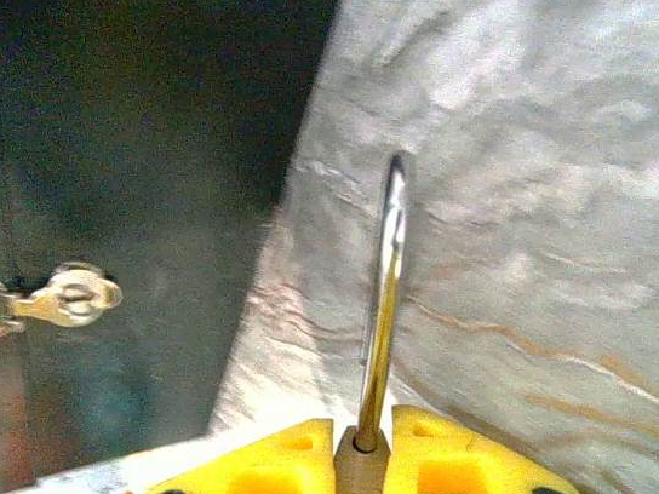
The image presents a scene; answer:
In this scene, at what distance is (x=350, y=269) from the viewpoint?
0.12 m

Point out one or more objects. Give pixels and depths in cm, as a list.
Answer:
- padlock (361,488): 7.2 cm
- hasp (49,300): 13.9 cm

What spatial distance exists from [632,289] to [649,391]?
0.01 m

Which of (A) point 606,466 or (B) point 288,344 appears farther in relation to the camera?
(B) point 288,344

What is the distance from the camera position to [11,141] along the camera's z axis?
0.351 feet

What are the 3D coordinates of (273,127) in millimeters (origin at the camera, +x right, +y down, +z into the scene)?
(-15, -33, 133)

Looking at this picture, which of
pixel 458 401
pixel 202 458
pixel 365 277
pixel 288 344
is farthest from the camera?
pixel 202 458

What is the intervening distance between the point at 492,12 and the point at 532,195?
31 millimetres

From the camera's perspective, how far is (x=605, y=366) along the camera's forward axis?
6.3 cm

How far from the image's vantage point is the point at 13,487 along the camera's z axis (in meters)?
0.18

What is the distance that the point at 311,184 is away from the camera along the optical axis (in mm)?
132

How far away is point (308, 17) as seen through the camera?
4.55 inches

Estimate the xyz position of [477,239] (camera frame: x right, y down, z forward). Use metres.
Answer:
(0.026, -0.001, 0.082)

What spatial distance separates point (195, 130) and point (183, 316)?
0.240ft

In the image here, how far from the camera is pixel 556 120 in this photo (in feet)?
0.22

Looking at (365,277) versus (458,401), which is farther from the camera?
(365,277)

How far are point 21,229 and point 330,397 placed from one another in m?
0.09

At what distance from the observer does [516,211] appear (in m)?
0.07
